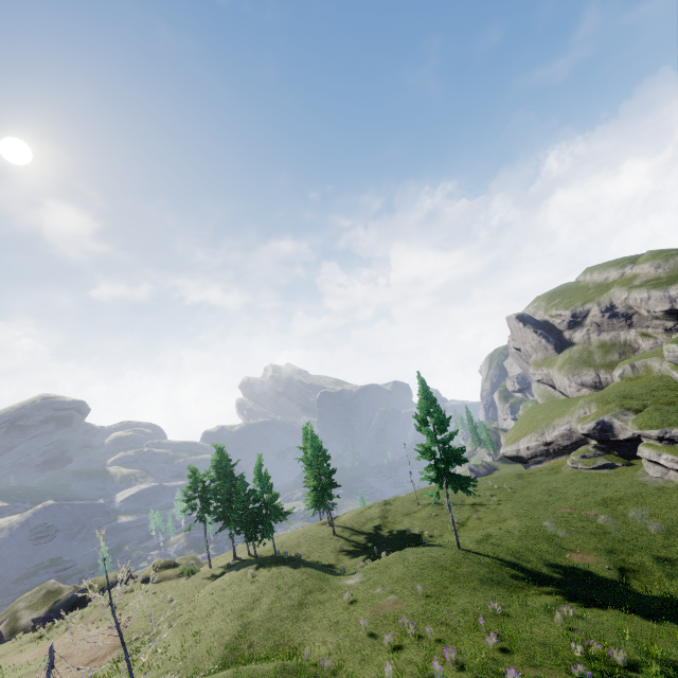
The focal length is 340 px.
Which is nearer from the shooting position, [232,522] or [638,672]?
[638,672]

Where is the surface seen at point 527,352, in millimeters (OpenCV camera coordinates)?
(44306, 3120, 79875)

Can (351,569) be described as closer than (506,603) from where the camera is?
No

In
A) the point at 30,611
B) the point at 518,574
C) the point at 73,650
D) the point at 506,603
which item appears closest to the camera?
the point at 506,603

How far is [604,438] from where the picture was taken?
4438 centimetres

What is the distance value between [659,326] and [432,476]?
55.2 m

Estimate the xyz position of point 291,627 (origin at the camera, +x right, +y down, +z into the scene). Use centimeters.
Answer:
(-309, 1895, 2225)

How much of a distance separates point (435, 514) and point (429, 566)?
15540 mm

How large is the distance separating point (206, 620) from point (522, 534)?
89.6 ft

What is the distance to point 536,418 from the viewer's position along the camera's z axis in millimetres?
56094

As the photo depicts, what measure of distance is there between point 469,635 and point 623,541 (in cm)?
1864

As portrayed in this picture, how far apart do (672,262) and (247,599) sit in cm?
7875

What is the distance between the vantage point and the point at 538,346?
73.4m

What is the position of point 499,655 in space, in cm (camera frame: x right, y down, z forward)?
(782, 1541, 1652)

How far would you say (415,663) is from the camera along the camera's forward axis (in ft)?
52.1

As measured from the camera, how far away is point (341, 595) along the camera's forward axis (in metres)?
24.8

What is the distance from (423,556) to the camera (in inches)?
1114

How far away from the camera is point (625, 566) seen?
82.8ft

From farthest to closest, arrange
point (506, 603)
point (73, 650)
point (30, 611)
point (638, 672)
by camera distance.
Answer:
point (30, 611)
point (73, 650)
point (506, 603)
point (638, 672)

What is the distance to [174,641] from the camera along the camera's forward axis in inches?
931

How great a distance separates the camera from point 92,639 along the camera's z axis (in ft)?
99.3

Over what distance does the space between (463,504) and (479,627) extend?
24469 mm

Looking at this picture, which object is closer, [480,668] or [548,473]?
[480,668]
